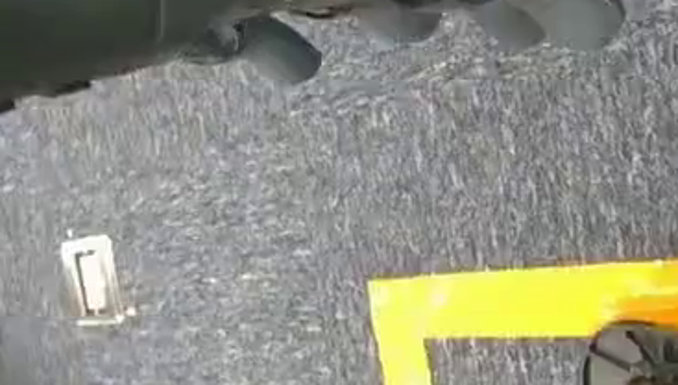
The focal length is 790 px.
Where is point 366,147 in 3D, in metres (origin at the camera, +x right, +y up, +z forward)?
(0.026, 0.037, 0.674)

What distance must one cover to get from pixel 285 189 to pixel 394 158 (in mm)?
122

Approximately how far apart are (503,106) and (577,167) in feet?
0.25

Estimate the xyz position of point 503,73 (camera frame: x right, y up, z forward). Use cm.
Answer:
(12.4, 8.9, 59.1)

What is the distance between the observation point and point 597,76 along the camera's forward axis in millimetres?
545

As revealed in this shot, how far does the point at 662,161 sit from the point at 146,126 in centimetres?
51.9

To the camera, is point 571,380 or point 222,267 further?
point 222,267

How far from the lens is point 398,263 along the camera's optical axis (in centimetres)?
66.0

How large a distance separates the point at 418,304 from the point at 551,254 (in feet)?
0.42

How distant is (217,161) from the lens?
30.76 inches

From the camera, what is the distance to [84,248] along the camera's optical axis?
2.986 ft

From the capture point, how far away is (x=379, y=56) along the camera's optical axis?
0.66m

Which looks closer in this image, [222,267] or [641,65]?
[641,65]

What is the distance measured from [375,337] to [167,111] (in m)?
0.32

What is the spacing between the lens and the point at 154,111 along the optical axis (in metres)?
0.83

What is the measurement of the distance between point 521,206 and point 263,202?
261 millimetres

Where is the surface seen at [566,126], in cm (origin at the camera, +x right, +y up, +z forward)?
(16.5, 4.7, 56.2)

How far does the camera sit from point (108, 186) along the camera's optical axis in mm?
878

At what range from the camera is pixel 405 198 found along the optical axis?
2.138 feet

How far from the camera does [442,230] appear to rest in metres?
0.63
